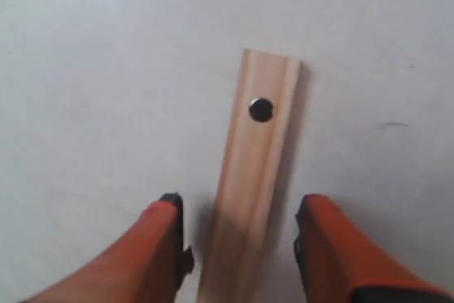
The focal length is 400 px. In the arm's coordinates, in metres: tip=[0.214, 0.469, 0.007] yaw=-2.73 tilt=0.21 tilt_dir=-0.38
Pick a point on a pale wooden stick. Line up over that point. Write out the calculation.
Pale wooden stick: at (258, 141)
Going straight down, the gripper lands at: (245, 217)
Gap right in the picture ≈ 0.003 m
Gap up in the picture ≈ 0.025 m
Picture right, in the arm's axes = (cos(yaw), sin(yaw)) = (cos(-2.73), sin(-2.73)) = (-0.916, -0.400)
Picture up, in the arm's axes = (-sin(yaw), cos(yaw)) = (0.400, -0.916)
Move = gap right × picture right + gap up × picture up = 0.003 × (-0.916, -0.400) + 0.025 × (0.400, -0.916) = (0.007, -0.024) m
Target = tip + move = (0.214, 0.469) + (0.007, -0.024) = (0.221, 0.445) m
Length of the move = √(0.007² + (-0.024)²) = 0.025 m
Already lined up (within 0.02 m)? 0.025 ≥ 0.02, so no
